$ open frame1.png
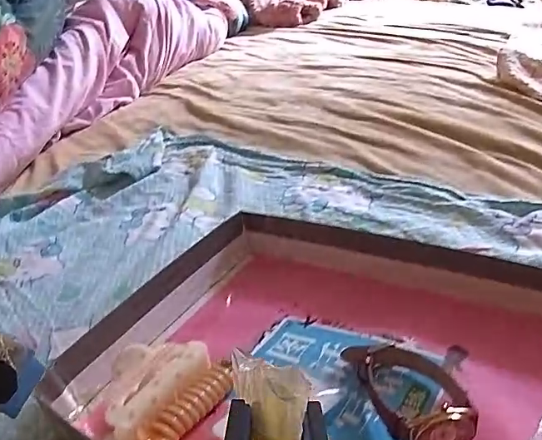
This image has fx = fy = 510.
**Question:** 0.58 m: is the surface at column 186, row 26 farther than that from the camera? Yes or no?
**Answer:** Yes.

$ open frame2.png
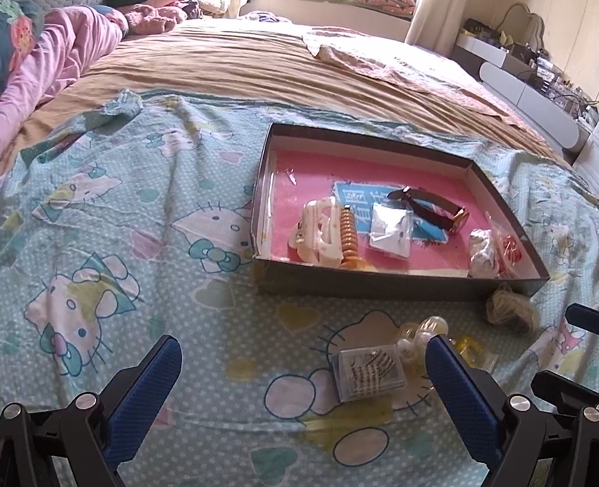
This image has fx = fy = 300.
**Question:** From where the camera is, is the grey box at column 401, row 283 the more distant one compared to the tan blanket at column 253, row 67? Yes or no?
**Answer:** No.

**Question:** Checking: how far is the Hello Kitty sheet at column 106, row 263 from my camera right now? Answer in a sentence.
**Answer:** The camera is 0.221 m from the Hello Kitty sheet at column 106, row 263.

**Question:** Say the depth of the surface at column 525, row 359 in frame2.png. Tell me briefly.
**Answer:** Depth: 0.201 m.

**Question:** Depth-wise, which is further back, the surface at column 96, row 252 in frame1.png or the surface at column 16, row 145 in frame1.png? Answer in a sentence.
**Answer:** It would be the surface at column 16, row 145 in frame1.png.

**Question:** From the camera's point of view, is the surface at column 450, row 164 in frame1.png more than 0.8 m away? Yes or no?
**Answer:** No.

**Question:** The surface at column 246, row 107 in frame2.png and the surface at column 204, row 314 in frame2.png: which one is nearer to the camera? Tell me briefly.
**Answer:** Closer: the surface at column 204, row 314 in frame2.png

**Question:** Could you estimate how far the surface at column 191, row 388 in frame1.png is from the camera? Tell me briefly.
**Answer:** Roughly 0.281 m.

